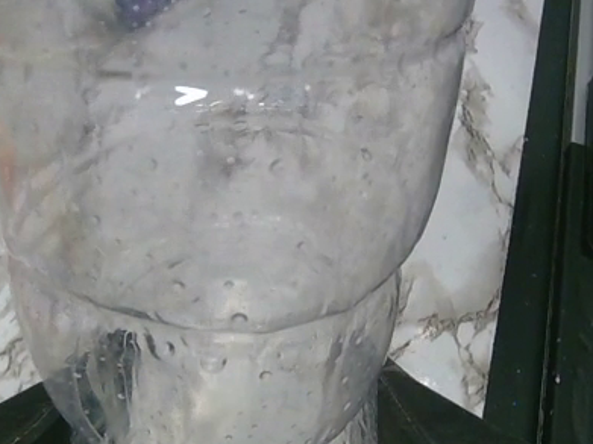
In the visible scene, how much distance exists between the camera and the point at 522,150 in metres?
0.459

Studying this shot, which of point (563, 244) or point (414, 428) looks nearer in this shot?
point (414, 428)

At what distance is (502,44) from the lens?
0.537m

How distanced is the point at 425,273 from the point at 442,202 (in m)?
0.062

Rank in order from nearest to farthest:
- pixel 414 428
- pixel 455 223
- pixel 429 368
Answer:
pixel 414 428 → pixel 429 368 → pixel 455 223

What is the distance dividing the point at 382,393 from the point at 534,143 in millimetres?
410

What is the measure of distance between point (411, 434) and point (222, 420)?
27mm

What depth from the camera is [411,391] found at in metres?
0.103

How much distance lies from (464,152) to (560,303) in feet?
0.427

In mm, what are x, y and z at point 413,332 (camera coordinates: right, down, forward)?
(68, 65, 347)

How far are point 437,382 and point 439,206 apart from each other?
129 mm

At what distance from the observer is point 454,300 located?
36.5cm

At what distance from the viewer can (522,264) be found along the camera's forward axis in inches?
15.54

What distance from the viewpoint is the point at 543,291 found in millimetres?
388

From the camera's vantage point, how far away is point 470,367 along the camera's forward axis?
339 mm

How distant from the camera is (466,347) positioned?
0.346 meters

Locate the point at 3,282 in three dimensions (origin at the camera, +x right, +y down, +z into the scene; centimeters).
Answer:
(-16.8, 3.5, 32.9)

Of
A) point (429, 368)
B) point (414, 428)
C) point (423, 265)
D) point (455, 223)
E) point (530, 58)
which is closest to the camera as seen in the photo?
point (414, 428)

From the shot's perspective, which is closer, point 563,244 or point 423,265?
point 423,265

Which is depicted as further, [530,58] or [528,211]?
[530,58]

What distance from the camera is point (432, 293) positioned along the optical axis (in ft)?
1.201

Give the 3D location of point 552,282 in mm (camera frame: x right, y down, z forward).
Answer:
(167, 40, 393)

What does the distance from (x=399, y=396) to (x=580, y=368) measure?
29.8 centimetres
